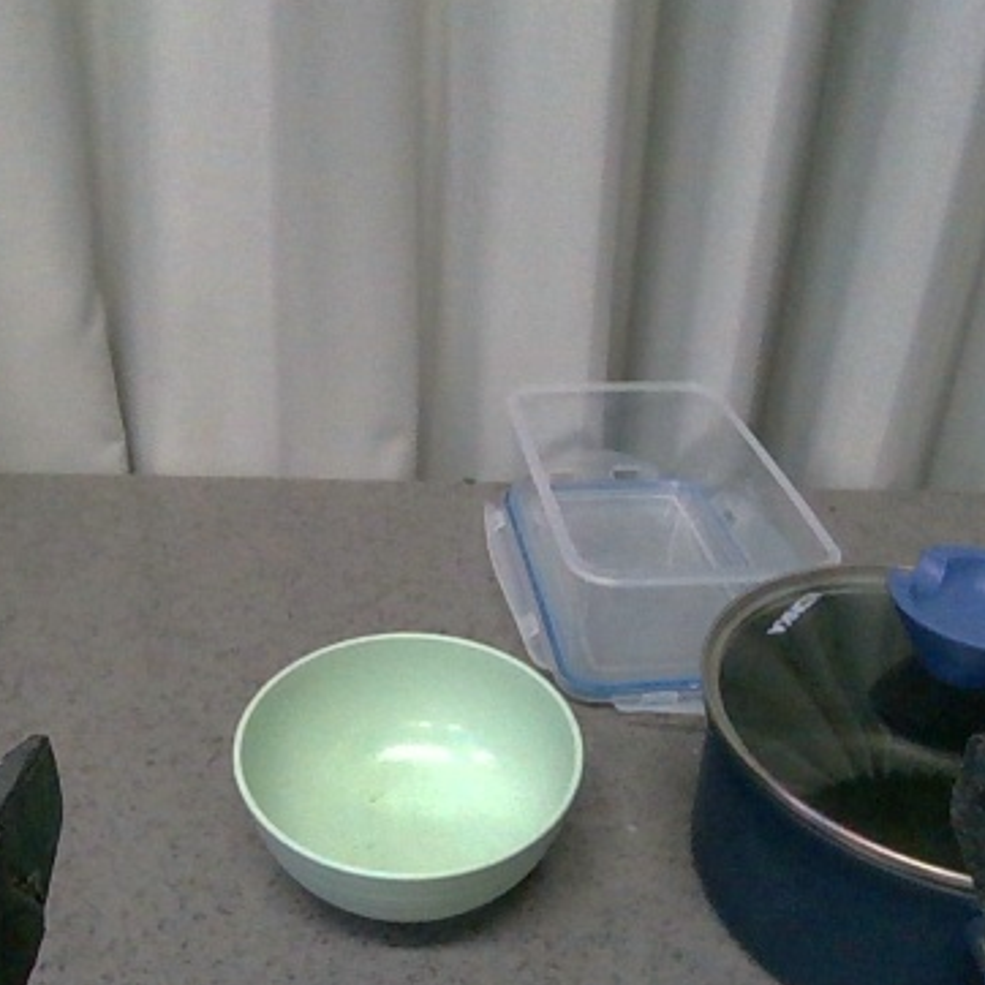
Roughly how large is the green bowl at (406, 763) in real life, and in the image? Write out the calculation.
Actual size: about 13.0 cm
Edge pixels: (238, 778), (578, 778)
Size in the image = 578 - 238 = 340 px
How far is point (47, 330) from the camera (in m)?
0.674
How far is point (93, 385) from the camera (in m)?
0.703
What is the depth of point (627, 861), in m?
0.442
